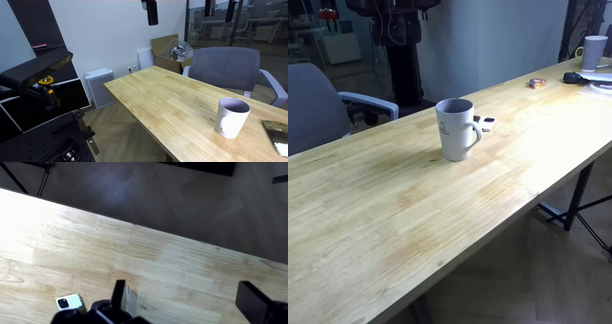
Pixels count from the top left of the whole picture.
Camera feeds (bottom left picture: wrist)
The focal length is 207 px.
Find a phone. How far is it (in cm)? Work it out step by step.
Pixel: (72, 301)
Edge pixels: (56, 303), (83, 303)
Span in the image = 83 - 56 = 27 px
Actual span ≈ 8.2 cm
Distance from the camera = focal length * actual span / span in the image = 207 * 8.2 / 27 = 62.9 cm
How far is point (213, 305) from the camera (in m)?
0.60
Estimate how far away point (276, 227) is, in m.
1.20
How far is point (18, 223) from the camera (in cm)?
56.1
